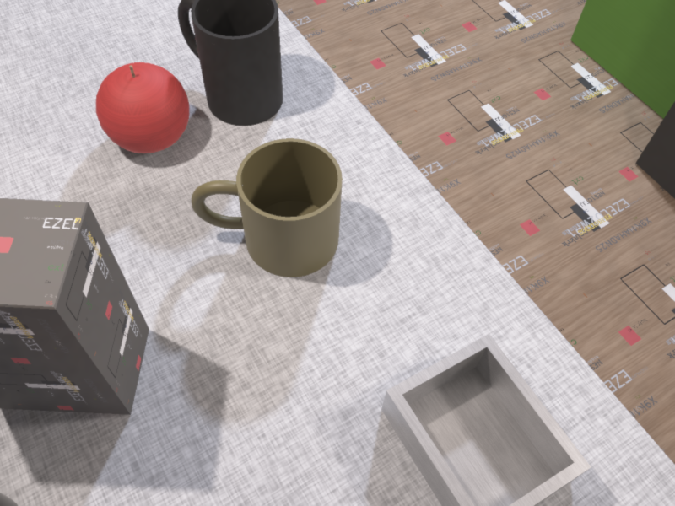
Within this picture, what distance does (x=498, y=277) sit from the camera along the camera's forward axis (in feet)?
1.659

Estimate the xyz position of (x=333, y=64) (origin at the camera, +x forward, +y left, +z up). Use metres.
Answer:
(1.518, 0.009, 0.442)

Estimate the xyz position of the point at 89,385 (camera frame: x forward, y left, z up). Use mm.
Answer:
(394, 150, -81)

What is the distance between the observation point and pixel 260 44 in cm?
51.6

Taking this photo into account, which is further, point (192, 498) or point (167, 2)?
point (167, 2)

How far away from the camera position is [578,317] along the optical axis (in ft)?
3.856

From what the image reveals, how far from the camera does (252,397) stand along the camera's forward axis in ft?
1.465

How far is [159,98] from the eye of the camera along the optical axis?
51.4 centimetres

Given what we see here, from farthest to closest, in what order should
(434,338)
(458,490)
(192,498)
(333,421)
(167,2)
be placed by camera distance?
(167,2)
(434,338)
(333,421)
(192,498)
(458,490)

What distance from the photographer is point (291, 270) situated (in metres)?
0.491

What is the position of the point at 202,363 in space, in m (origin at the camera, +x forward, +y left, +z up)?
(0.459, 0.096, -0.079)

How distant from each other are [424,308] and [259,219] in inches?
5.61

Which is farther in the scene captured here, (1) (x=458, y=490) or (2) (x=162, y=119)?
(2) (x=162, y=119)

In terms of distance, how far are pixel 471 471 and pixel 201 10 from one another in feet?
1.352

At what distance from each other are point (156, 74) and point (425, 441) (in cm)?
34.9

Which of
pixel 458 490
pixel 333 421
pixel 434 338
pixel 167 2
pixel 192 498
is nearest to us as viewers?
pixel 458 490

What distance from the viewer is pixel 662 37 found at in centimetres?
136.4

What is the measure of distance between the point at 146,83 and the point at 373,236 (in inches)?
8.55

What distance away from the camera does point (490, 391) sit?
451 millimetres

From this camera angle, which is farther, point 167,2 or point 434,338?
point 167,2

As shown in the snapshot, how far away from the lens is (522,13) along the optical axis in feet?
5.387

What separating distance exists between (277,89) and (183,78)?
10.4 centimetres

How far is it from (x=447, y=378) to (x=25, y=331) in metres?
0.263
